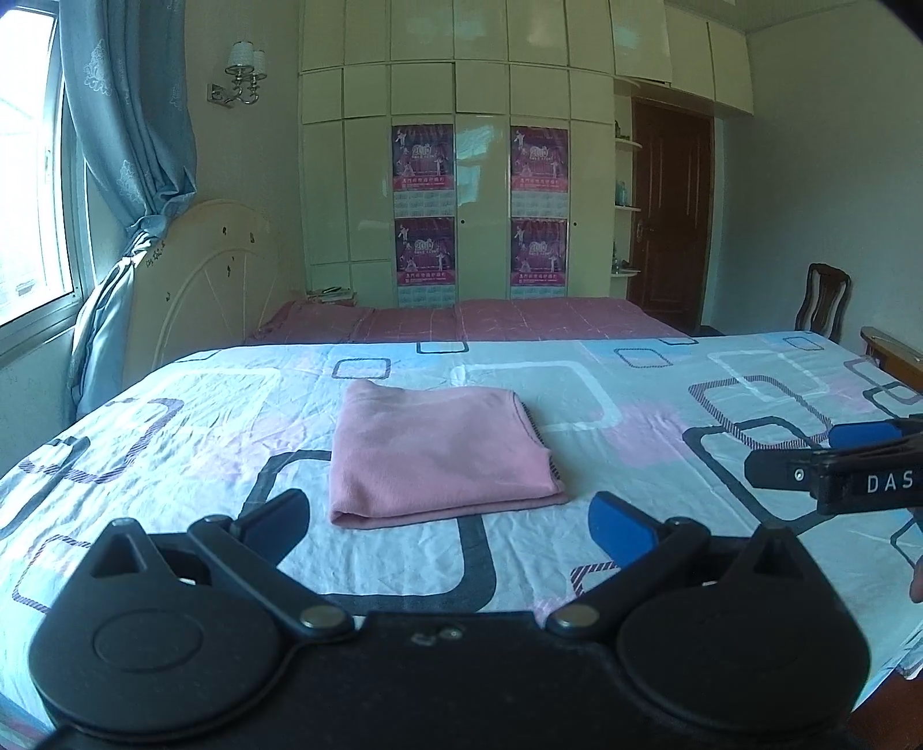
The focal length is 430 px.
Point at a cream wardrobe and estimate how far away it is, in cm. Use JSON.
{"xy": [461, 172], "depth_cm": 245.9}
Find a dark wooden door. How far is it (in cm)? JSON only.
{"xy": [672, 213], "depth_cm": 302.7}
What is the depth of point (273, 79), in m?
1.723
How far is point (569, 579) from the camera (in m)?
0.337
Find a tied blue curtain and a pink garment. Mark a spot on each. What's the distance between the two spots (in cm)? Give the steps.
Tied blue curtain: at (133, 144), depth ≈ 73.0 cm
Pink garment: at (441, 453), depth ≈ 46.7 cm
Difference across the image ≈ 106.7 cm
Depth difference = 73.0 - 46.7 = 26.3 cm
Distance = sqrt(difference across the image^2 + depth difference^2) = sqrt(106.7^2 + 26.3^2) = 109.9 cm
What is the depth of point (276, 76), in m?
1.753
